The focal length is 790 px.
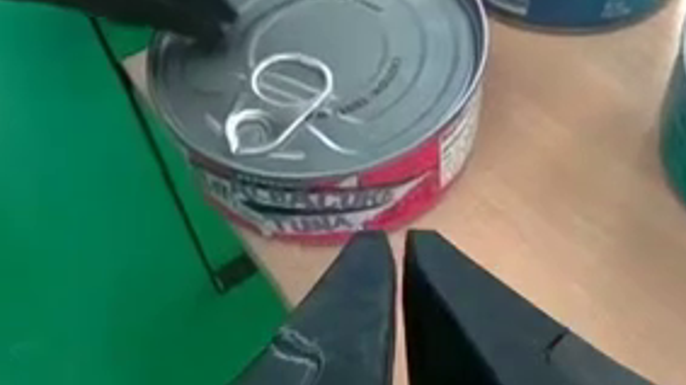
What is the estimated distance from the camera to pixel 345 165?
0.572 ft

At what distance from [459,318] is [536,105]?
0.15 metres

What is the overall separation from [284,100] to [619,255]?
0.09m

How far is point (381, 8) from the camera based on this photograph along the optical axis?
0.661 feet

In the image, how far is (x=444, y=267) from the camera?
0.09 metres

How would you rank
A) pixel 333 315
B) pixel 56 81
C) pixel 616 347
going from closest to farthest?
pixel 333 315, pixel 616 347, pixel 56 81

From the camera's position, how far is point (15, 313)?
0.37 m

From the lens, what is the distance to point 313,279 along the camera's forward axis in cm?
19.5

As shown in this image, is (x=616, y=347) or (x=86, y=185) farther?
(x=86, y=185)

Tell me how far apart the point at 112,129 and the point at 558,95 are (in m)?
0.28

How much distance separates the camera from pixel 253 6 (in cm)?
20.6

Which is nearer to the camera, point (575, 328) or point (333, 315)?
point (333, 315)

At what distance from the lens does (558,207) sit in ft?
0.66

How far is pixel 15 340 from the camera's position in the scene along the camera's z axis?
0.36m

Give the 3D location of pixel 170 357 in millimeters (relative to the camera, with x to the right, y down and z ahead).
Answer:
(-75, 71, 347)

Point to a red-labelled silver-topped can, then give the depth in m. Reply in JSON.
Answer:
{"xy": [318, 71], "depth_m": 0.192}

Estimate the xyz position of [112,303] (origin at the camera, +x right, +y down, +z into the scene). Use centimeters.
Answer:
(-10.5, 5.1, 36.4)

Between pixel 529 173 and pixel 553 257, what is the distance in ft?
0.08
